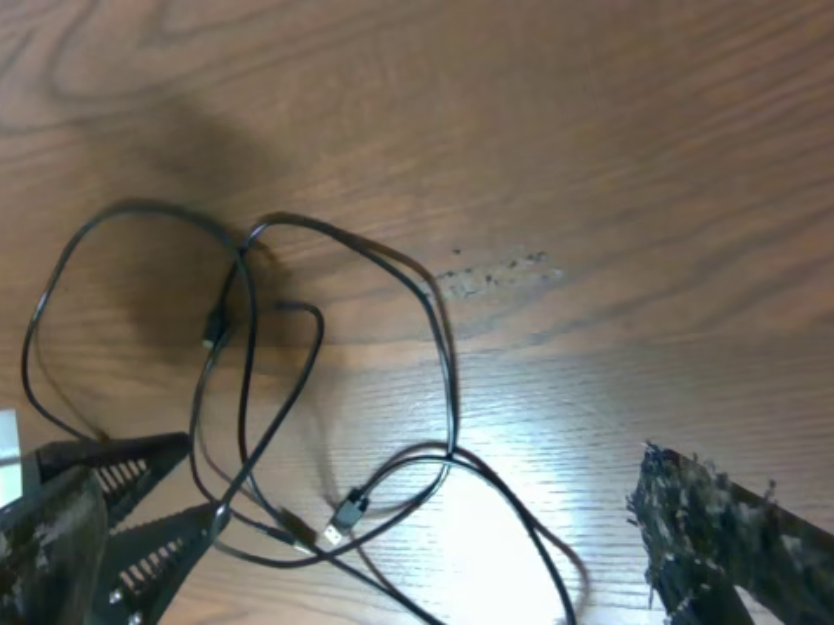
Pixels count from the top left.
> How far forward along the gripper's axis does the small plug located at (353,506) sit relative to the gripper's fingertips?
21.4 cm.
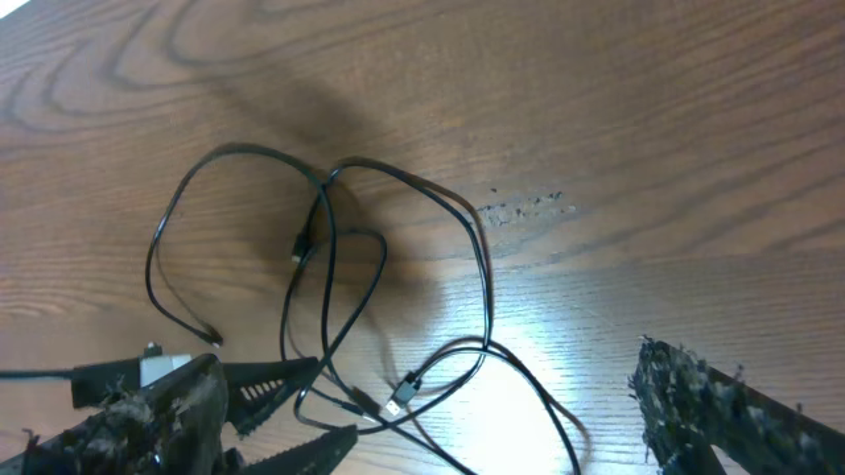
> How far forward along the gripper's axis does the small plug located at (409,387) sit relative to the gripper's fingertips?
20.8 cm.
